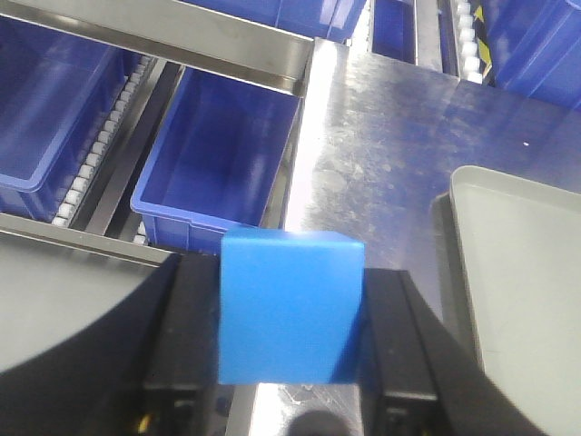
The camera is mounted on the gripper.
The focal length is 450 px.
**Is it more than 6 centimeters from the camera to the spot at (x=349, y=362)?
Options: Yes | No**
Yes

**what depth is the spot at (x=526, y=261) at
Options: 9 centimeters | 36 centimeters | 18 centimeters | 74 centimeters**
36 centimeters

**In three-dimensional space, how far apart are the spot at (x=519, y=190) and the spot at (x=526, y=261)?
Options: 5 centimeters | 3 centimeters | 7 centimeters | 11 centimeters**
7 centimeters

**The spot at (x=88, y=73) is less than 70 centimeters from camera, true?
Options: Yes | No**
No

